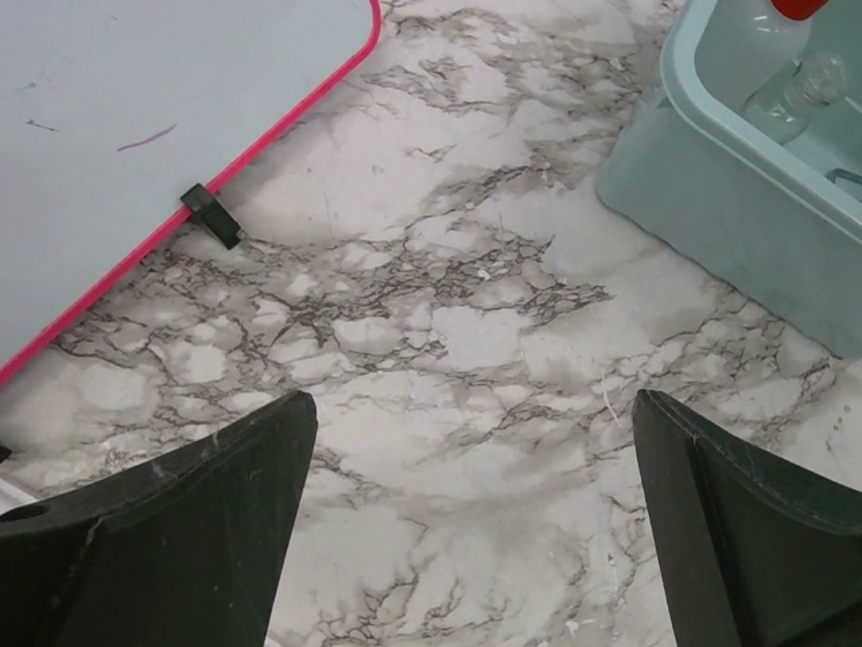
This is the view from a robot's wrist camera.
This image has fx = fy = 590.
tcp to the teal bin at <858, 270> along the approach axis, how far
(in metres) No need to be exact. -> Roughly 0.15 m
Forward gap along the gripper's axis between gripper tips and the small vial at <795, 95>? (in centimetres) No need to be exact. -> Roughly 29 cm
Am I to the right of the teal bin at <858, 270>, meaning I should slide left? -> Nope
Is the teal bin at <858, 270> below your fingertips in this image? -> Nope
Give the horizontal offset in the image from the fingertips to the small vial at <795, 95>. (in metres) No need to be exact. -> Right: 0.20 m
